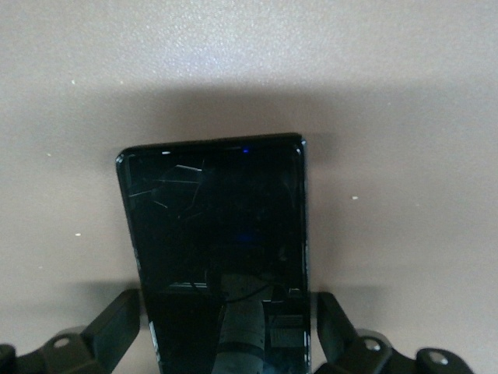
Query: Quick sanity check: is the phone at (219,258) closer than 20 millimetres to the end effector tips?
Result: Nope.
